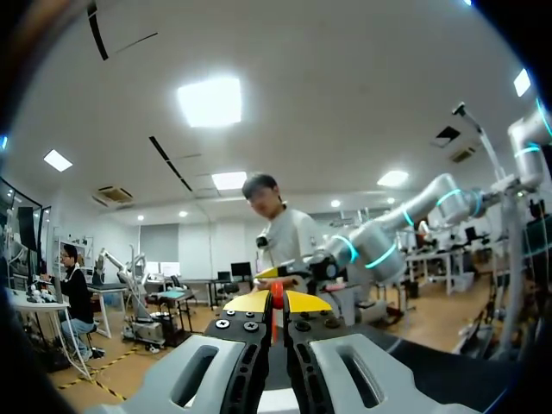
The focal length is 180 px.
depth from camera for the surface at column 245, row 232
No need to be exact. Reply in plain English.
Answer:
The distance from the camera to the surface at column 245, row 232 is 5.11 metres.
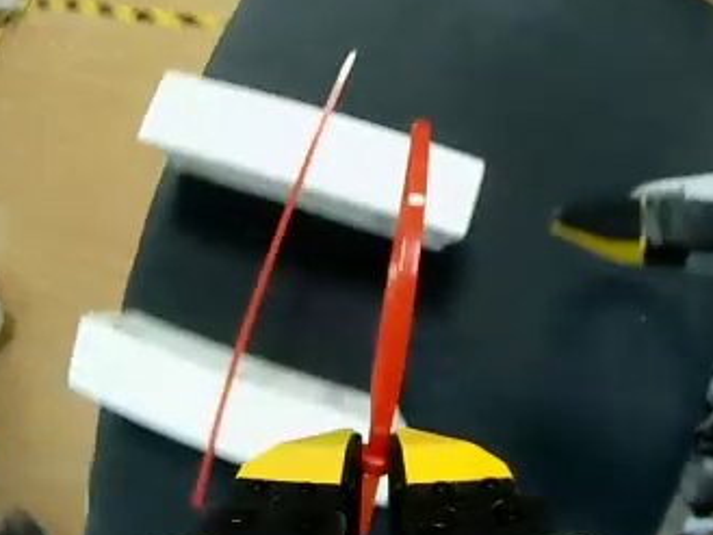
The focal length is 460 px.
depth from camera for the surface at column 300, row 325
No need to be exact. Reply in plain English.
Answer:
The distance from the camera to the surface at column 300, row 325 is 0.44 metres.
